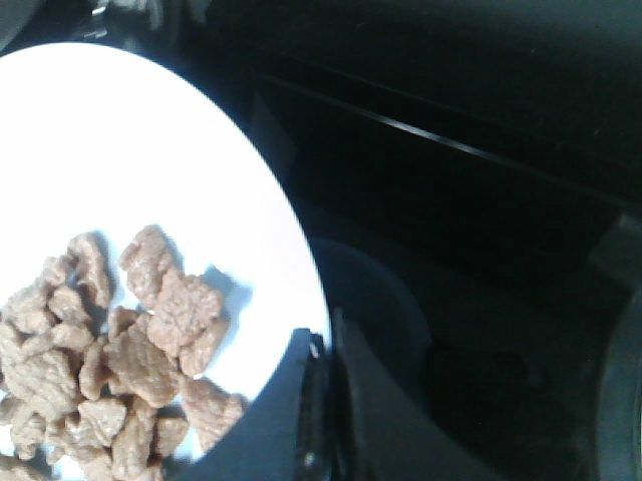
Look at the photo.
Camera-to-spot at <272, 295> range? 5.1 in
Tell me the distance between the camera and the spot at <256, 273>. 5.2 in
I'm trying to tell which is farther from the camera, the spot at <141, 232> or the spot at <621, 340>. the spot at <621, 340>
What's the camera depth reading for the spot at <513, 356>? 7.6 in
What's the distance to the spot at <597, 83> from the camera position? 8.4 in
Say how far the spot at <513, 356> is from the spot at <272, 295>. 4.4 in
